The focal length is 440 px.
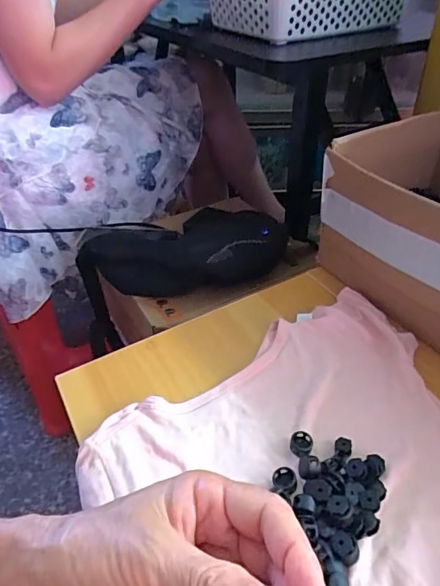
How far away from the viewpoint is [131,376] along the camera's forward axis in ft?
1.372

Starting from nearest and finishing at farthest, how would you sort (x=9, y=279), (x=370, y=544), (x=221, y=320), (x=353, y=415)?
(x=370, y=544) < (x=353, y=415) < (x=221, y=320) < (x=9, y=279)

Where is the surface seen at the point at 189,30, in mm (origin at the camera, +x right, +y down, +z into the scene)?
(-48, -412, 671)

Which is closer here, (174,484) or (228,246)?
(174,484)

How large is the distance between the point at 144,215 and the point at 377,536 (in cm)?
66.4

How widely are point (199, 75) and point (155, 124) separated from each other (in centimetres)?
19.6

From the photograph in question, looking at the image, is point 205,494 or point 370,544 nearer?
point 205,494

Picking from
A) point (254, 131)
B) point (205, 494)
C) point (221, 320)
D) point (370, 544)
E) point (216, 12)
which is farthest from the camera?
point (254, 131)

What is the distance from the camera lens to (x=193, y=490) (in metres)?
0.210

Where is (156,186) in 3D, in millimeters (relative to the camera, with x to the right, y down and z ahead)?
(-120, -203, 831)

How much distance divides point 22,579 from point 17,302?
0.600 meters

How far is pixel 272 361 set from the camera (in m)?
0.415

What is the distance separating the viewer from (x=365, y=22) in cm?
64.5

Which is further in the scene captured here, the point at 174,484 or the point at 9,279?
the point at 9,279

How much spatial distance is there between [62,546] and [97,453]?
0.480ft

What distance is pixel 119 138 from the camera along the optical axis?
2.428 feet

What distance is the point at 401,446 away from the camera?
339mm

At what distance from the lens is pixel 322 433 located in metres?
0.352

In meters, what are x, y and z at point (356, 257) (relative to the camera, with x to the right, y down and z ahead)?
(0.146, -0.038, 0.462)

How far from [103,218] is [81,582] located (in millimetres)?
640

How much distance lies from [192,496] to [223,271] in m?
0.397

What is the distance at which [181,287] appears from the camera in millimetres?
585

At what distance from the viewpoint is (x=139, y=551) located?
0.187 m
